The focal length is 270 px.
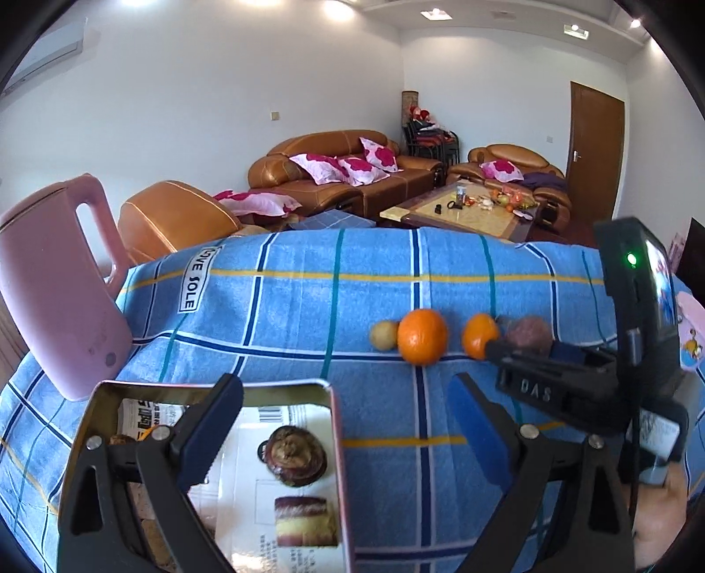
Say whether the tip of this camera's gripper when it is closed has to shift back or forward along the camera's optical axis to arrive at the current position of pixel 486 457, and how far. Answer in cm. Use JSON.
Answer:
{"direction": "back", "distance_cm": 6.2}

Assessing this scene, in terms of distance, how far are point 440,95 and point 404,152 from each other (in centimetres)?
114.0

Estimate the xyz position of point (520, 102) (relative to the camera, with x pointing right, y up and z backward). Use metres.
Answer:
(2.396, 2.713, -2.319)

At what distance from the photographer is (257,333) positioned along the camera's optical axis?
244mm

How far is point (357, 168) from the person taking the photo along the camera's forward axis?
215.0cm

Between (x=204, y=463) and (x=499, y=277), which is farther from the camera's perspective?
(x=499, y=277)

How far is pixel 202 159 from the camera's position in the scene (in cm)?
174.6

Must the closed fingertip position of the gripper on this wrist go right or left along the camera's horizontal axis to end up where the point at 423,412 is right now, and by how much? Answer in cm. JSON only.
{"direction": "right", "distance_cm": 5.8}

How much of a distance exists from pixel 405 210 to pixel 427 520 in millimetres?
1492

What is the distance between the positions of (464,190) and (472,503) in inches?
66.66

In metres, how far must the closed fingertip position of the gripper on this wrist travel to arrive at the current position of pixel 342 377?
0.08

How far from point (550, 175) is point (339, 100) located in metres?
2.63

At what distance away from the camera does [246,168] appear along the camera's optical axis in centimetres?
208.2

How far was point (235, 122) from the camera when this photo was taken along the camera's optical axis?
71.08 inches

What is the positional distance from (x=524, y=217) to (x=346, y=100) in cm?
244.9

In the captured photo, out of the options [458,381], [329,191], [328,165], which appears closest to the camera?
[458,381]

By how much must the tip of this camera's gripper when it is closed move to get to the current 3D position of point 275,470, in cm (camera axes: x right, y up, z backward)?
(-4.1, -6.6, -0.4)

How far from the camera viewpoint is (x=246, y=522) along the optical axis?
117 mm

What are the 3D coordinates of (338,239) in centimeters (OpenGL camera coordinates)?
(-0.7, 6.4, -27.3)

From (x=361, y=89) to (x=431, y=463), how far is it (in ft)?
12.24

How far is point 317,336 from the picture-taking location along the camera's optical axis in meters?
0.24

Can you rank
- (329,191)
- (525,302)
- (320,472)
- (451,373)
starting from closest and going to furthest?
1. (320,472)
2. (451,373)
3. (525,302)
4. (329,191)

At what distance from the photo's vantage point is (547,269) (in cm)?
22.9

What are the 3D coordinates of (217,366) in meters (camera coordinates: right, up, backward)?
(-0.116, -0.059, -0.223)

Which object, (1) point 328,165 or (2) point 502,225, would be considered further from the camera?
(1) point 328,165

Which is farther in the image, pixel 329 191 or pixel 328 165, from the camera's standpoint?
pixel 328 165

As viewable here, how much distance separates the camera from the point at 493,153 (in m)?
2.71
